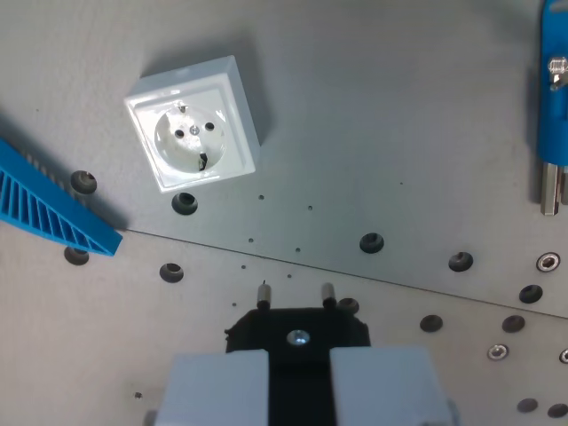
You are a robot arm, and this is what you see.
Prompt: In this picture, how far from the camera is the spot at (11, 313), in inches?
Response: About 16.9 inches from the camera.

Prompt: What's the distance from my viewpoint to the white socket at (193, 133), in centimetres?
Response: The white socket at (193, 133) sits about 32.6 centimetres away.

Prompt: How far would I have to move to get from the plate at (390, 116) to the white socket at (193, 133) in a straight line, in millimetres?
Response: I'd say 130 millimetres.

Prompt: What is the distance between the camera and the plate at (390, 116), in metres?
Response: Its depth is about 0.356 metres.

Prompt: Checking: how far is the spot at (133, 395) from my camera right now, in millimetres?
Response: About 472 millimetres.

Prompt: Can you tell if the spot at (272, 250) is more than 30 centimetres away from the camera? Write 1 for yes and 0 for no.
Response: 1

